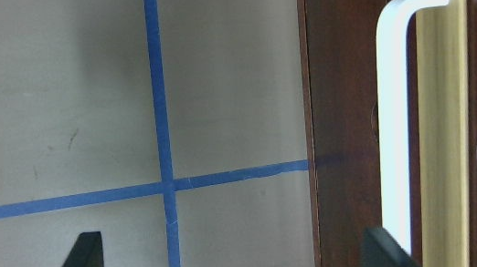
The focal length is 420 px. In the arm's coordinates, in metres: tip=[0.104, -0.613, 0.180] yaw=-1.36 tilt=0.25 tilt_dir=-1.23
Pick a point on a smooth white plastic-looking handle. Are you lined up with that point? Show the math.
Smooth white plastic-looking handle: at (399, 10)
Going straight down, the gripper lands at: (156, 140)
Error right in the image ≈ 0.090 m
Error up in the image ≈ 0.088 m
Image right, in the arm's axes = (cos(yaw), sin(yaw)) = (cos(-1.36), sin(-1.36)) = (0.209, -0.978)
Image up, in the arm's axes = (-sin(yaw), cos(yaw)) = (0.978, 0.209)
Move = error right × image right + error up × image up = 0.090 × (0.209, -0.978) + 0.088 × (0.978, 0.209) = (0.105, -0.070) m
Goal = tip + move = (0.104, -0.613) + (0.105, -0.070) = (0.209, -0.683) m
Distance to move = √(0.105² + (-0.070)²) = 0.126 m
Lined up (within 0.02 m)? 0.126 ≥ 0.02, so no
